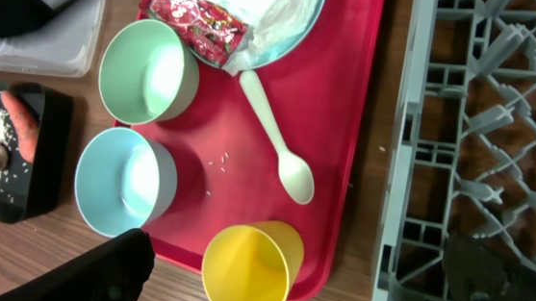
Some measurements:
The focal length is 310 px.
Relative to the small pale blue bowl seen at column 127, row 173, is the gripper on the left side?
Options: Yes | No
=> No
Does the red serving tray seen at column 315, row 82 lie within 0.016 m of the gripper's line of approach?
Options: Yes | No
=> No
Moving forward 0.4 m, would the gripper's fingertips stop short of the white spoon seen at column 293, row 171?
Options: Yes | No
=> No
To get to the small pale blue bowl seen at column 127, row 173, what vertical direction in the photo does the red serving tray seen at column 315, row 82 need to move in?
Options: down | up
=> down
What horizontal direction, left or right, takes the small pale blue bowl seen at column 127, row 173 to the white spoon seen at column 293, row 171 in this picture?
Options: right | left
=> right
